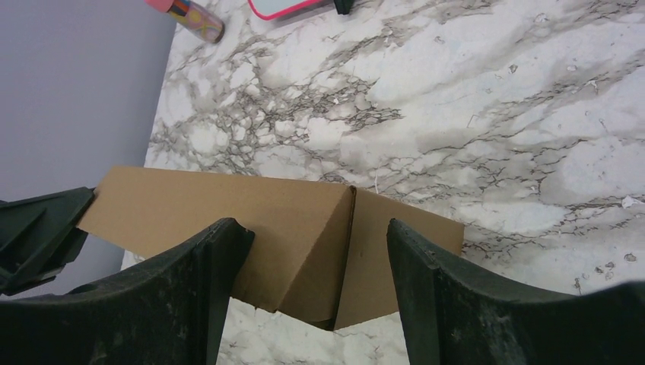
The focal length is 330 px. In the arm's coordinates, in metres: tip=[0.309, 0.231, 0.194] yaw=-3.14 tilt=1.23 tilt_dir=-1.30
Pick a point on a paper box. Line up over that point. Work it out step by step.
Paper box: pixel (314, 275)
Spot straight below the gripper: (312, 226)
Error right in the image ≈ 0.010 m
Error up in the image ≈ -0.022 m
Image right, in the arm's axes = (cos(yaw), sin(yaw)) = (cos(-3.14), sin(-3.14)) = (-1.000, -0.002)
Image up, in the arm's axes = (-sin(yaw), cos(yaw)) = (0.002, -1.000)
Move = error right × image right + error up × image up = 0.010 × (-1.000, -0.002) + (-0.022) × (0.002, -1.000) = (-0.010, 0.022) m
Goal = tip + move = (0.309, 0.231) + (-0.010, 0.022) = (0.299, 0.253) m
Length of the move = √((-0.010)² + 0.022²) = 0.024 m
Already lined up (within 0.02 m)? 0.024 ≥ 0.02, so no
